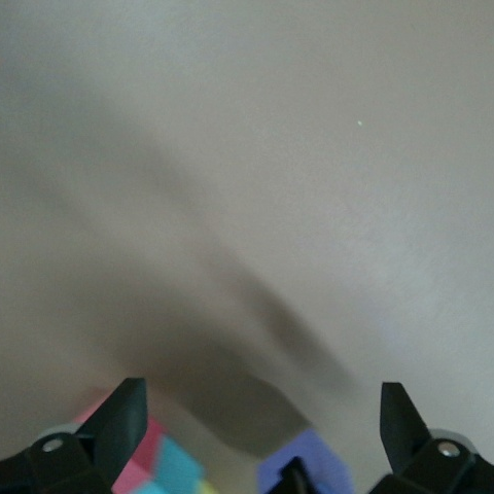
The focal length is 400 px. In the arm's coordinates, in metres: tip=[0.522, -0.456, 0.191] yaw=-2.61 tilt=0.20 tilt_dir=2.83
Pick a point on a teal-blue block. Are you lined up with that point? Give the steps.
Teal-blue block: at (179, 473)
Where the gripper would land: (248, 270)
Offset right in the image: about -0.072 m
Offset up in the image: about -0.186 m
Image right, in the arm's axes = (cos(yaw), sin(yaw)) = (cos(-2.61), sin(-2.61)) = (-0.862, -0.507)
Image up, in the arm's axes = (-sin(yaw), cos(yaw)) = (0.507, -0.862)
Move = offset right * image right + offset up * image up = -0.072 * (-0.862, -0.507) + (-0.186) * (0.507, -0.862) = (-0.032, 0.197) m
New position = tip + move = (0.522, -0.456) + (-0.032, 0.197) = (0.490, -0.259) m
Length of the move = sqrt((-0.032)^2 + 0.197^2) = 0.200 m
Lined up (within 0.02 m)? 0.200 >= 0.02, so no
